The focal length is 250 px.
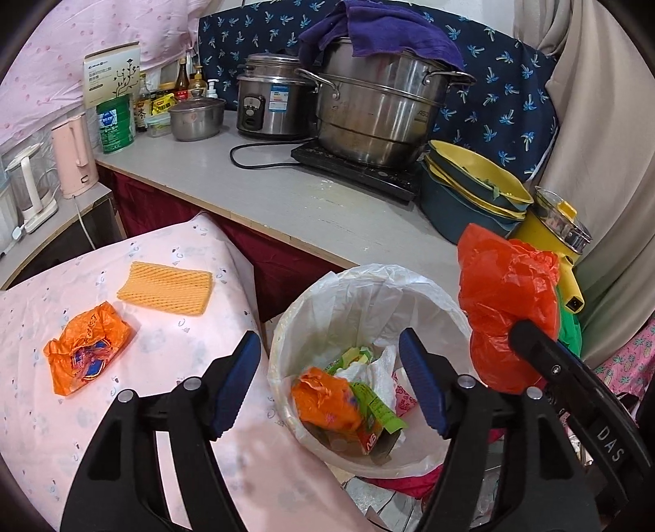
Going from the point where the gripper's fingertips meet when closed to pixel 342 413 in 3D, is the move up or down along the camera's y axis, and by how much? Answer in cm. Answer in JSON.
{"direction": "down", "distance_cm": 13.2}

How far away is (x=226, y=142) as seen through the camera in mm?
615

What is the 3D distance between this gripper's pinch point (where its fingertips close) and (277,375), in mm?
126

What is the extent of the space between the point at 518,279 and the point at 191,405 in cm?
15.4

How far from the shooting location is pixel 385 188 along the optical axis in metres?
0.47

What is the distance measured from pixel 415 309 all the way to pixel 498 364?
0.21 meters

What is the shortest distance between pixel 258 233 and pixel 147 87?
97.7cm

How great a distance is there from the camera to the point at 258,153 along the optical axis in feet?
1.86

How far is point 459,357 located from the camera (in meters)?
0.28

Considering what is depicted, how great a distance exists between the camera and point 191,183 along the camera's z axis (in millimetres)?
431

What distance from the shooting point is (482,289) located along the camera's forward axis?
11.9 cm

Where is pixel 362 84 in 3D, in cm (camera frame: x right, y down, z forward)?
(6.1, -32.5, 36.5)

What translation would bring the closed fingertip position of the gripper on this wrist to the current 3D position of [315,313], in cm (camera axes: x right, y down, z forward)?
(-1.6, 2.8, 19.1)

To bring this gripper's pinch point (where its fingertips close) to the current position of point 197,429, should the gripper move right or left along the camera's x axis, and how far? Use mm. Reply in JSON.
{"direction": "left", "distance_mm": 35}

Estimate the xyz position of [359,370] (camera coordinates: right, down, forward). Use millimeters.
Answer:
(49, 164, 369)

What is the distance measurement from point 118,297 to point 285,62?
641mm

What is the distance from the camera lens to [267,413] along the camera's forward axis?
0.678 ft

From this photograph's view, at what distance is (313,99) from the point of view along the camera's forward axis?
60.8cm

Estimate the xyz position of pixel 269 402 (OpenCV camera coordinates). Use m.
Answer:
(-0.057, 0.134, 0.214)

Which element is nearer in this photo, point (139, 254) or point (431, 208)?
point (139, 254)

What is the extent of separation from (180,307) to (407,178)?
474 millimetres

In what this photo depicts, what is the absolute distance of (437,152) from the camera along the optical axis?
0.38 m

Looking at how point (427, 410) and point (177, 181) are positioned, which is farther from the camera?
point (177, 181)

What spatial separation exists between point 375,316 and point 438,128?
689 mm

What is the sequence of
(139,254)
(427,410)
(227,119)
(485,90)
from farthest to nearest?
(227,119) > (485,90) > (139,254) > (427,410)

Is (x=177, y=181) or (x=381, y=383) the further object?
(x=177, y=181)

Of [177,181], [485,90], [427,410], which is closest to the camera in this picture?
[427,410]
